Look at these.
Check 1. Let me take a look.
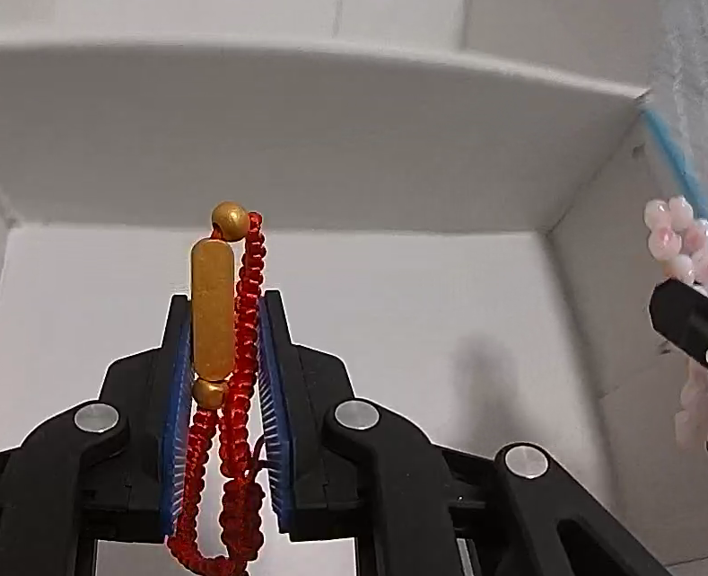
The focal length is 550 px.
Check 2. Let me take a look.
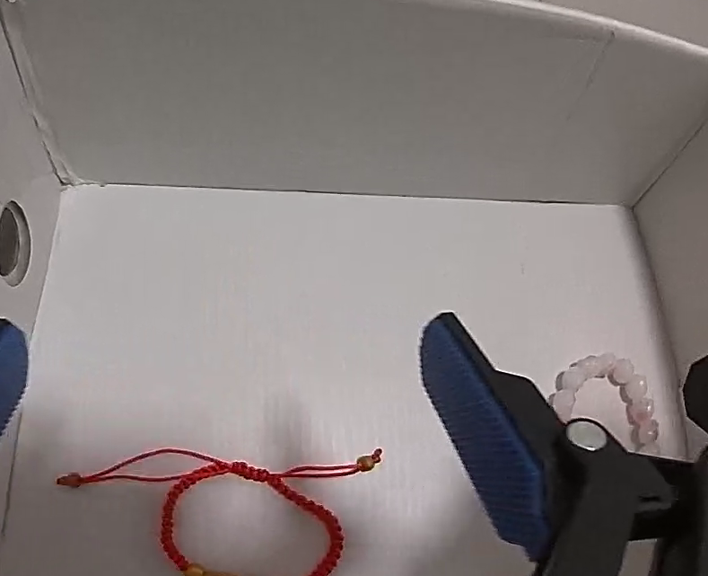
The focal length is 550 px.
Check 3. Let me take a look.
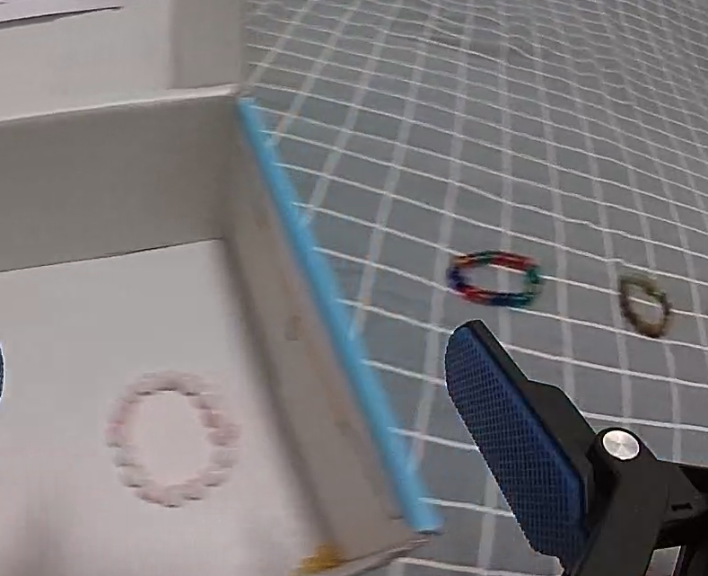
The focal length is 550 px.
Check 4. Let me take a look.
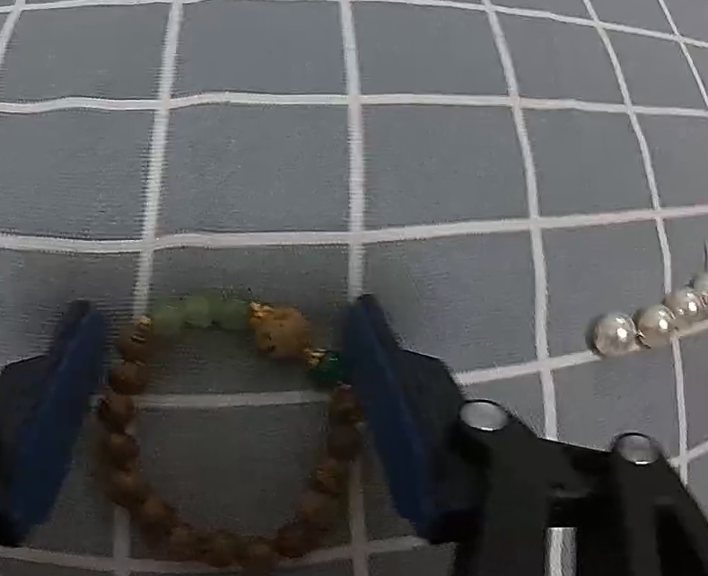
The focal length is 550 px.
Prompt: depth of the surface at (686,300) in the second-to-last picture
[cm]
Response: 41.9 cm

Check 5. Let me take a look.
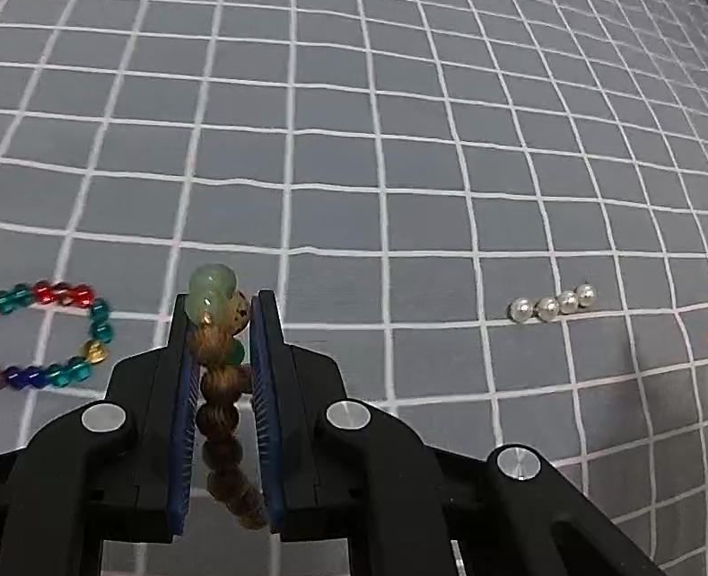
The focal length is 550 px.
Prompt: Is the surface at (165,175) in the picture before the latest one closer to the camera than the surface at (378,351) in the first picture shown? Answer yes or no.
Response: yes

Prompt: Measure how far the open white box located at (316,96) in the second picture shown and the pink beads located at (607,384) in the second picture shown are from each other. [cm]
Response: 19.6 cm

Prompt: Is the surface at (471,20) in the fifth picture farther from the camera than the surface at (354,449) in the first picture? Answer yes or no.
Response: yes

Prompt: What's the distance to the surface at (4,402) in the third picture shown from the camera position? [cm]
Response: 25.7 cm

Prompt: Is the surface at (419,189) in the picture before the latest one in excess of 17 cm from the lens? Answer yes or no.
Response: no

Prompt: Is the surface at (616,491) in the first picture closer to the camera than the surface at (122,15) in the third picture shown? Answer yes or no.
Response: yes

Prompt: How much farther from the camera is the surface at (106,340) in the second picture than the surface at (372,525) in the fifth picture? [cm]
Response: 14.9 cm

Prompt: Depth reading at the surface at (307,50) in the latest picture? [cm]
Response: 31.6 cm

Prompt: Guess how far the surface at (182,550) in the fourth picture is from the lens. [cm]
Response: 10.0 cm

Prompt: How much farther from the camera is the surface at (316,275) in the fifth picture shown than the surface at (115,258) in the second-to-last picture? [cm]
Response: 13.7 cm

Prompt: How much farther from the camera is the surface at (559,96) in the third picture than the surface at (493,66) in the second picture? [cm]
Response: 38.8 cm

